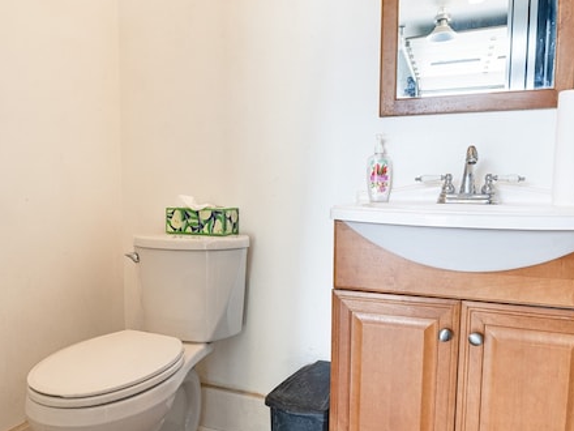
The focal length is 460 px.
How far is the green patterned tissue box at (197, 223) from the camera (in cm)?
160.4
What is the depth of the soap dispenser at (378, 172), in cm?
142.2
